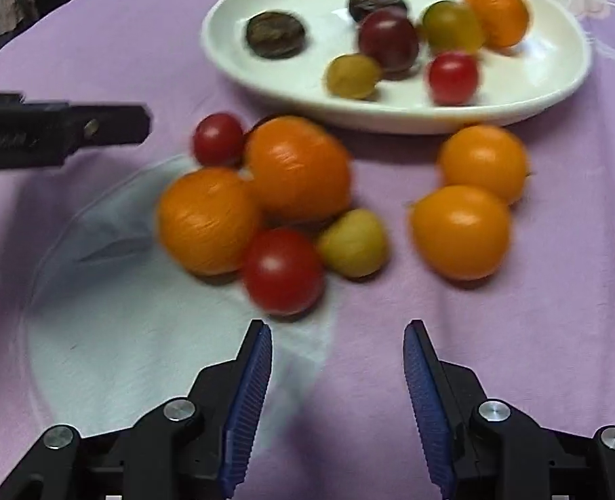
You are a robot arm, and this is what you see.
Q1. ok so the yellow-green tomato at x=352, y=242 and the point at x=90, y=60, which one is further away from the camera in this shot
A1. The point at x=90, y=60.

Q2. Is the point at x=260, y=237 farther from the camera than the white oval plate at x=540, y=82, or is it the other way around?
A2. The white oval plate at x=540, y=82.

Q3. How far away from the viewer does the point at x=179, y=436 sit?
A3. 7 cm.

